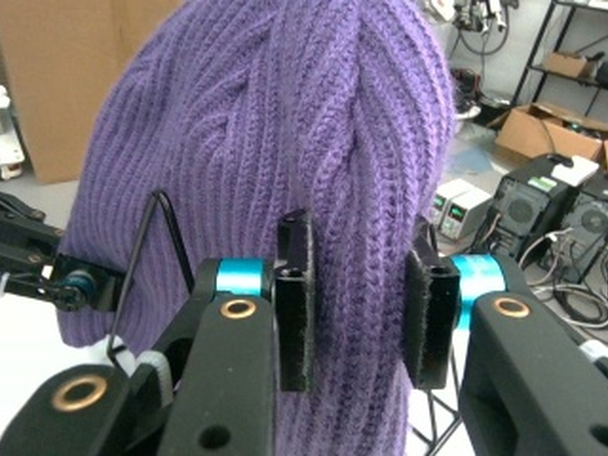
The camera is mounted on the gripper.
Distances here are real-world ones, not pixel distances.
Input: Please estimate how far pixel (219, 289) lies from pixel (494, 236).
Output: 154.9 centimeters
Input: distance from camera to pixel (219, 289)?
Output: 7.9 centimeters
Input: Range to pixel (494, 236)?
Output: 146.3 centimeters
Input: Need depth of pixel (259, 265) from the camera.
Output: 8.4 centimeters
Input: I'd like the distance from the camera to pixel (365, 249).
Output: 8.6 centimeters
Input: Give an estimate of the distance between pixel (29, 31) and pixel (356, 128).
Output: 164.7 centimeters
